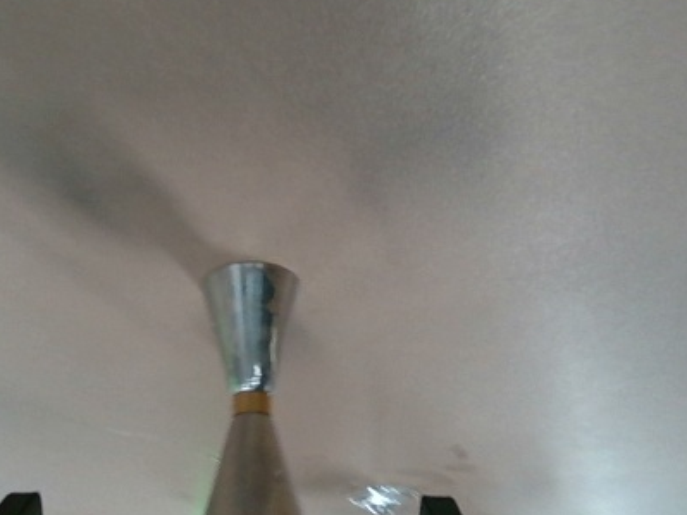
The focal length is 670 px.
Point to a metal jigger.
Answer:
[252, 426]

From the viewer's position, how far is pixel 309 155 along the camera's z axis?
0.683 feet

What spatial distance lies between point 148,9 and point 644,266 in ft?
0.731

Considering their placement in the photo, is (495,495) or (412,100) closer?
(412,100)

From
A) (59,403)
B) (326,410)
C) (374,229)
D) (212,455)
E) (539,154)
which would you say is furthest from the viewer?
(212,455)

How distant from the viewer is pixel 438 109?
7.76 inches

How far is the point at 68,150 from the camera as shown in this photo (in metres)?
0.194

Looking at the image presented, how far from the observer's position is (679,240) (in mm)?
272

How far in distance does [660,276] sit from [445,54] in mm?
169

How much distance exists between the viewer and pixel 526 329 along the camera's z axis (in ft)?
1.090

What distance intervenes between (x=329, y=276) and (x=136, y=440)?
0.243 meters

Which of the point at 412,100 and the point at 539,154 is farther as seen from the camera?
the point at 539,154

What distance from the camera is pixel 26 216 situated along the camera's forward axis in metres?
0.219

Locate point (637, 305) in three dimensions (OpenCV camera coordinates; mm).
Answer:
(134, 22, 319)

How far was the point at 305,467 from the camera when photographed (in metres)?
0.528

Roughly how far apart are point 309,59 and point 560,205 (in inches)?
4.49

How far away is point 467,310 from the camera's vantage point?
310 mm

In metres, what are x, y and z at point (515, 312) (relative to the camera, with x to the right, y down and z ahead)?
(0.078, 0.026, 0.314)
